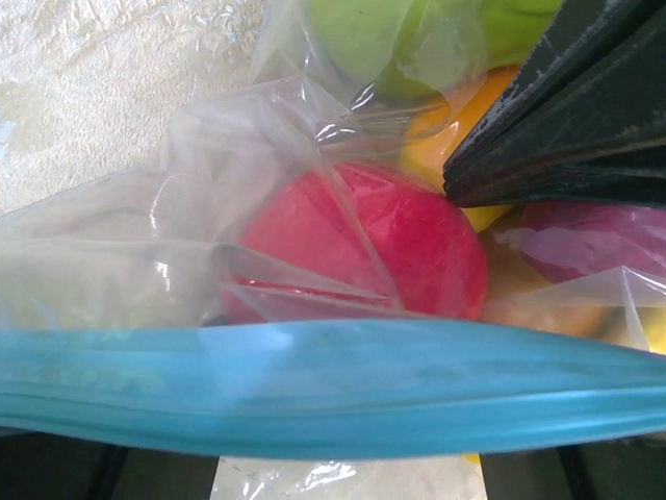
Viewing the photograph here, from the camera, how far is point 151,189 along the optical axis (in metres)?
0.16

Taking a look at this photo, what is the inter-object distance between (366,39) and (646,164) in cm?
10.0

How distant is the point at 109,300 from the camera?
0.531 feet

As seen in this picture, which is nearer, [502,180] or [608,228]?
[502,180]

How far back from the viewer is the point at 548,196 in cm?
10.9

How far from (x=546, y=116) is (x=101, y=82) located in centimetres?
14.3

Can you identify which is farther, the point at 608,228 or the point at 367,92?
the point at 367,92

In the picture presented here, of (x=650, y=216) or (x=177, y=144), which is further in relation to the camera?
(x=177, y=144)

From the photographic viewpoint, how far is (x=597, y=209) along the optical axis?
13.5 centimetres

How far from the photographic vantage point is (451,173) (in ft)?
0.39

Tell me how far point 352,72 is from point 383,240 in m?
0.07

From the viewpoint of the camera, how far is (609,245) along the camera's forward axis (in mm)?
136

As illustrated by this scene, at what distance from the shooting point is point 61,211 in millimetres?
156

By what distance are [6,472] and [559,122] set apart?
0.315ft

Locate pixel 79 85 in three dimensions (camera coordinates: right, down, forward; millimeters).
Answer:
(-83, -54, 155)

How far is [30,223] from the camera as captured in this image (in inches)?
6.07

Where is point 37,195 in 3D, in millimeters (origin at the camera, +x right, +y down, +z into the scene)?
(-95, -18, 154)

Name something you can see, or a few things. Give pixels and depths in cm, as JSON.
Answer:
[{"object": "green pear", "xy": [396, 30], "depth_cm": 14.6}, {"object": "red apple", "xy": [376, 240], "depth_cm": 11.5}]
